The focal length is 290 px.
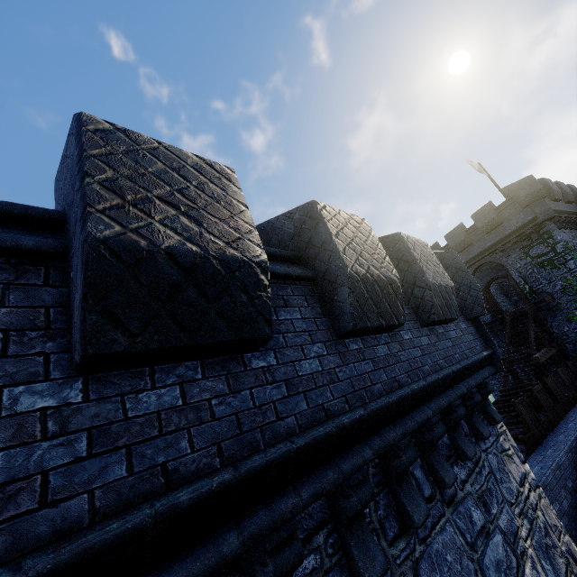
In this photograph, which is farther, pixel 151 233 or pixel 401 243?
pixel 401 243

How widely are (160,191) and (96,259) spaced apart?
77 cm

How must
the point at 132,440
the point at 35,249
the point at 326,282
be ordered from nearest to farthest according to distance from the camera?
the point at 132,440, the point at 35,249, the point at 326,282

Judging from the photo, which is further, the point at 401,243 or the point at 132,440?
the point at 401,243

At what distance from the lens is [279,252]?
3648mm

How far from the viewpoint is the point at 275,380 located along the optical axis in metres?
2.58

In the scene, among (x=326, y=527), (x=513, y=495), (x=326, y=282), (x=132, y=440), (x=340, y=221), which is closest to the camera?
(x=132, y=440)

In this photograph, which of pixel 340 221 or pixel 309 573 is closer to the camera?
pixel 309 573

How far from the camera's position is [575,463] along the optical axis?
1001 centimetres

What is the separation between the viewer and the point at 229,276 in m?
2.24

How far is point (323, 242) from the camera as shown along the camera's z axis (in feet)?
12.0

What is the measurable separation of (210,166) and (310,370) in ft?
7.26

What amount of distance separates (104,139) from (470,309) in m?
7.89

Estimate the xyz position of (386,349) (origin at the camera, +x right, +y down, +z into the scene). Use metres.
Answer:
(1.37, 0.85, 4.04)

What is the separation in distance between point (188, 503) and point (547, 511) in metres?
7.57

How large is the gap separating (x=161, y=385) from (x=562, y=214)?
90.6 ft

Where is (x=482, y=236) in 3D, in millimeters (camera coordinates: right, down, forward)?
(14942, -3987, 22188)

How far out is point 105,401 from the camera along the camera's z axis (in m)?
1.73

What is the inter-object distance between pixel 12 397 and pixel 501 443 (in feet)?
25.5

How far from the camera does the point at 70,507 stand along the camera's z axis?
4.66 feet

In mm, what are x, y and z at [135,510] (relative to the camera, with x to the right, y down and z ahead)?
(-812, 1181, 1533)

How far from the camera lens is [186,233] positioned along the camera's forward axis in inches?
82.7

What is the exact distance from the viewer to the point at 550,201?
20.1m
